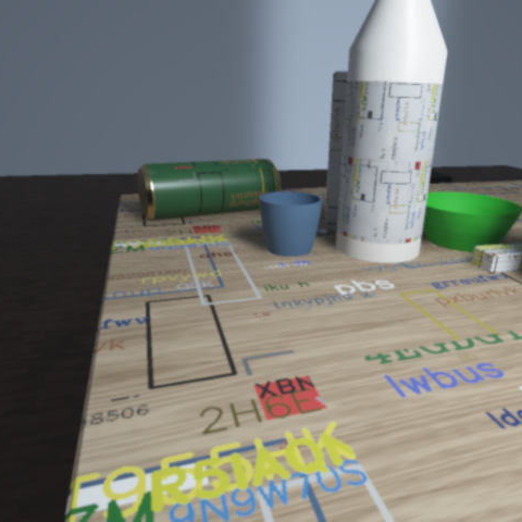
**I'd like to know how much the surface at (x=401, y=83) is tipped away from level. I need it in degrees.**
89

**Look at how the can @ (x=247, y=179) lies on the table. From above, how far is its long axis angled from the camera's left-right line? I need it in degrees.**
25

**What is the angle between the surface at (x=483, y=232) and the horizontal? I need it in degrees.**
67

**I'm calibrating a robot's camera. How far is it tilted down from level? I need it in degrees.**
21

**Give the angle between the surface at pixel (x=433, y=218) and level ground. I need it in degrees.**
69

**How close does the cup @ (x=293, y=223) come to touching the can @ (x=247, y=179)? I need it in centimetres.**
8.0

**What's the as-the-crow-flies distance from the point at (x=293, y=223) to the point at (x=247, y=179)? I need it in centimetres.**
12.8

